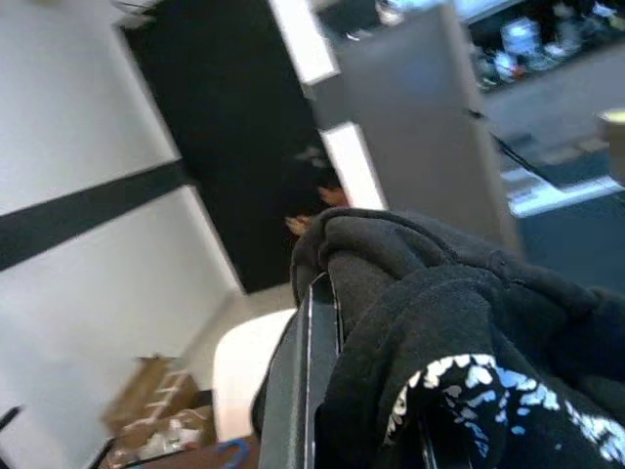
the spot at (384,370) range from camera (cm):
6.5
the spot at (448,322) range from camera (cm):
6.4
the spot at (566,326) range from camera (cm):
9.9
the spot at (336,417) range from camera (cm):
6.3
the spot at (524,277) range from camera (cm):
9.1
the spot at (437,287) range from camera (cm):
6.9
